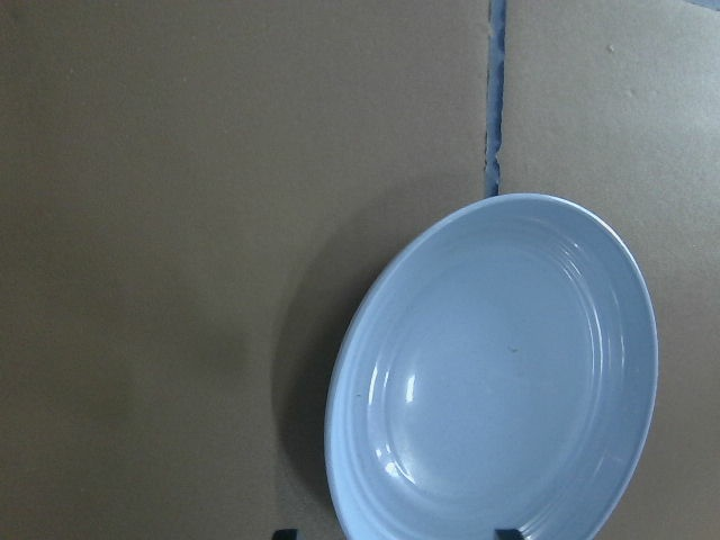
[request] I need to know which is nearer the camera, the point at x=353, y=105 or the plate located at x=495, y=372.
[reply] The point at x=353, y=105
[request] What's the range from the camera to the point at x=579, y=65?
[reply] Roughly 28.0 cm
[request] How far back from the lens is the point at x=77, y=276?
[reply] Roughly 18.6 cm
[request] Please tell me the depth of the point at x=542, y=519 as seen from the camera.
[reply] Roughly 28.3 cm
[request] Find the distance between the point at x=408, y=227 and the camera.
[reply] Roughly 24.4 cm
[request] How far back from the lens is the point at x=549, y=165?
[reply] Roughly 27.8 cm
